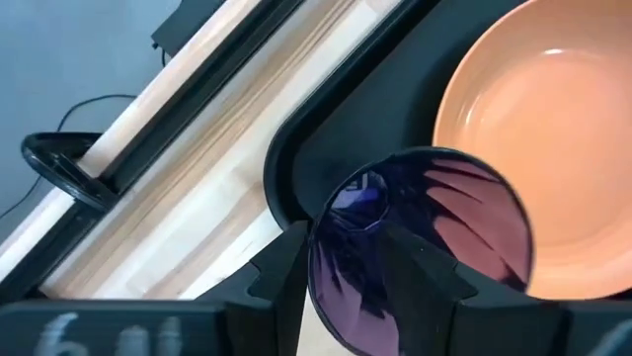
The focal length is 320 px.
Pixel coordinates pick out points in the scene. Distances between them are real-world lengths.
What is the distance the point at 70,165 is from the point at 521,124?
14.16 inches

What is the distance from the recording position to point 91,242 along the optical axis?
265mm

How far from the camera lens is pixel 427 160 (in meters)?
0.132

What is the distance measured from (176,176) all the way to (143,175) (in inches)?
1.02

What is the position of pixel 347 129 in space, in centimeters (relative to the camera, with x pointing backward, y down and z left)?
(-26.6, -4.3, -2.4)

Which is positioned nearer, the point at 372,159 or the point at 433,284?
the point at 433,284

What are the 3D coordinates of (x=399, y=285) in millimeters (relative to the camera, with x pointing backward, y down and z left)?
(-86, 28, -22)

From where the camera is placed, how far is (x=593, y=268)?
0.275 m

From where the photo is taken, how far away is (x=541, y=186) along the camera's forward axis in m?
0.279

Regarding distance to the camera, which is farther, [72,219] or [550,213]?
[550,213]

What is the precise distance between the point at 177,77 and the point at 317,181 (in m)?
0.135

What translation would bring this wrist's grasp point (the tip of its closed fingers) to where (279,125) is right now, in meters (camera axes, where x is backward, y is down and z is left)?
(-0.153, -0.065, 0.041)

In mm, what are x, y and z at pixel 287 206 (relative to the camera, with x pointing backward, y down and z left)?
(-257, 20, 24)

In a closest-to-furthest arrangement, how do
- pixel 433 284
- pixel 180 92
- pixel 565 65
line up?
pixel 433 284
pixel 180 92
pixel 565 65

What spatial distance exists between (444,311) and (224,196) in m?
0.229

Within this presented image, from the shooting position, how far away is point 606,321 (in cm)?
3.6

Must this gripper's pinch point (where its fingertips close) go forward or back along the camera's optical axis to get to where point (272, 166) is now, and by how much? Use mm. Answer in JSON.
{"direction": "forward", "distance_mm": 136}

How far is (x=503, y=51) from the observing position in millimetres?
248

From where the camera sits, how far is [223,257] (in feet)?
0.899

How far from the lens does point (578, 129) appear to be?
27.5 centimetres

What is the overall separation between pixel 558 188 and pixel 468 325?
0.293 meters

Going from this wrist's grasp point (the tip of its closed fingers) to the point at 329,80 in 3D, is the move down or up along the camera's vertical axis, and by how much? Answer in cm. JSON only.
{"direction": "up", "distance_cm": 9.5}

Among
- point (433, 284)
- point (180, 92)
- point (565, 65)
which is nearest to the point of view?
point (433, 284)

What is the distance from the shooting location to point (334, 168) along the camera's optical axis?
0.269 meters

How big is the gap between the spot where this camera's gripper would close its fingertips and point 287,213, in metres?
0.149

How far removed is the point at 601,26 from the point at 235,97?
301mm
